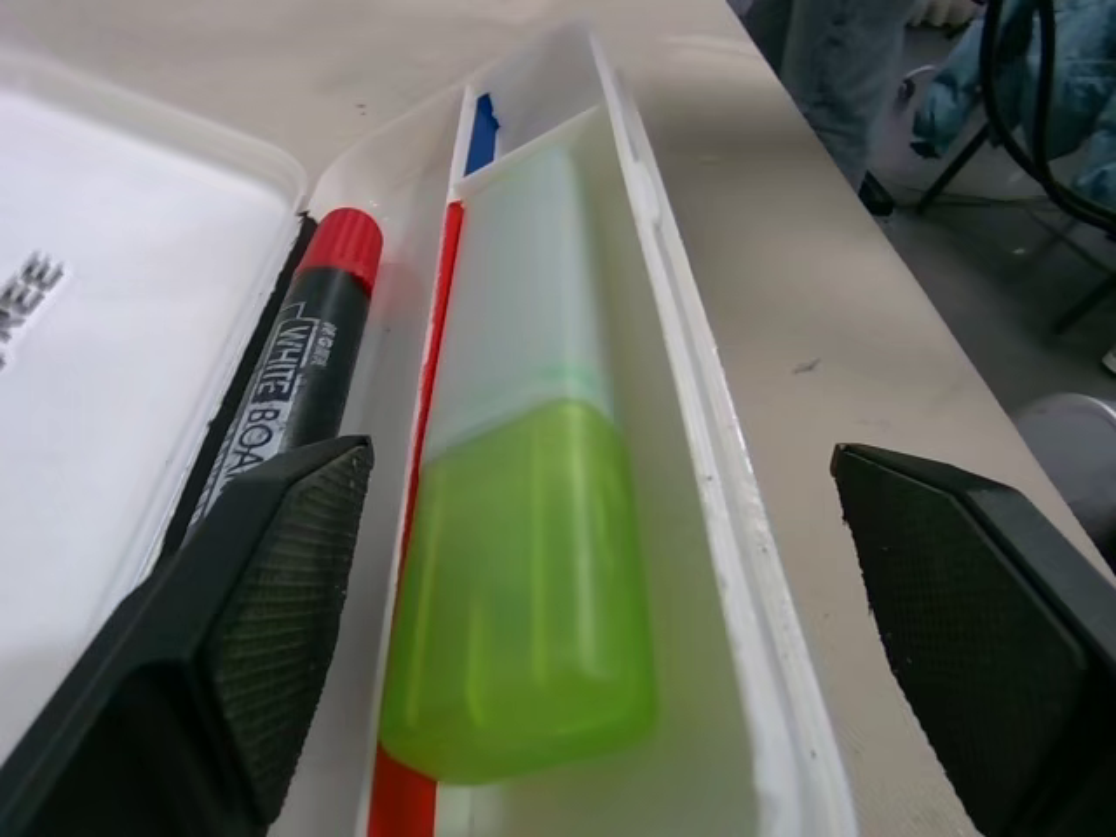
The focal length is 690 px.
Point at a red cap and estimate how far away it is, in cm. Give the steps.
Position in the image: (346, 243)
Edge pixels: (313, 237), (379, 256)
Span in the image = √((379 − 313)² + (256 − 237)²) = 69 px
Physical span ≈ 1.7 cm
Distance = focal length × physical span ÷ span in the image = 690 × 1.7 ÷ 69 = 17.0 cm
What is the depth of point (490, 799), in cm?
9.7
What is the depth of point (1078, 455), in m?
0.35
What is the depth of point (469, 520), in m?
0.10
